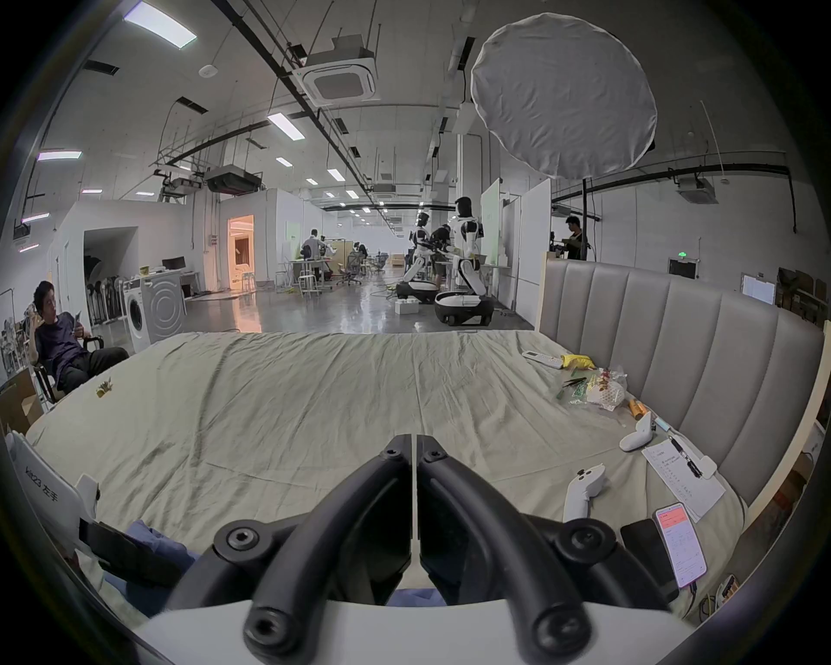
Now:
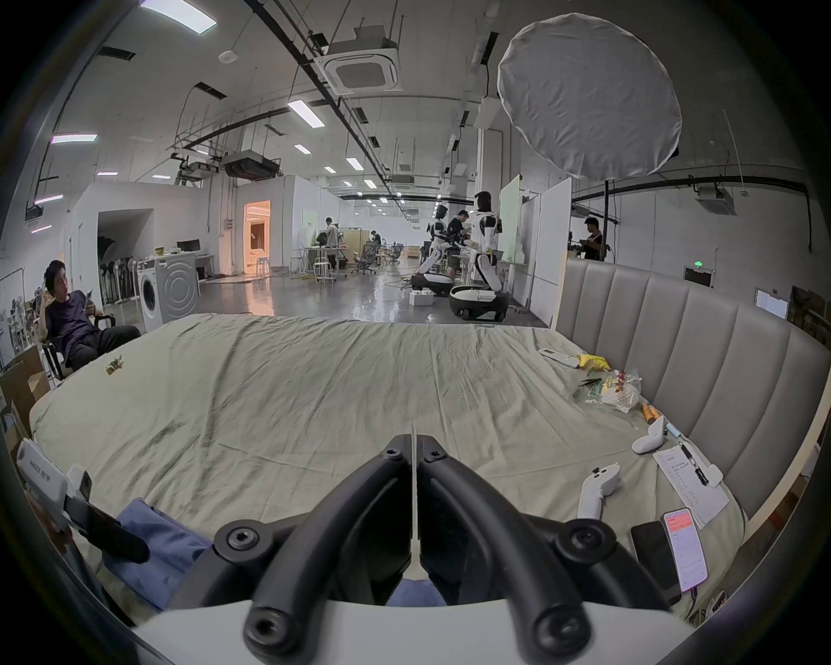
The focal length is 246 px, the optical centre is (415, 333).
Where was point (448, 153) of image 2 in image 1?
[428, 161]
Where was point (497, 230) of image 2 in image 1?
[479, 235]
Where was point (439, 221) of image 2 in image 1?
[421, 229]
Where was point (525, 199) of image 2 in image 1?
[505, 202]
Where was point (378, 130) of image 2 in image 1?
[359, 140]
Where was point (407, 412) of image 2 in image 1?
[388, 424]
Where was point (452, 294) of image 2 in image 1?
[437, 300]
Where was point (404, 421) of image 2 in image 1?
[385, 433]
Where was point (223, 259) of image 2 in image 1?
[208, 275]
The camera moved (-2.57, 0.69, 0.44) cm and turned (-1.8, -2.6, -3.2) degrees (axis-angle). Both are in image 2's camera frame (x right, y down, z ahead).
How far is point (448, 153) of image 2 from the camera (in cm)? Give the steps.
Same point in image 1: (428, 161)
Lens distortion: too large to triangulate
Estimated depth ~ 596.5 cm
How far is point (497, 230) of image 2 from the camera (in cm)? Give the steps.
Same point in image 1: (479, 235)
Lens distortion: too large to triangulate
Estimated depth ~ 258.2 cm
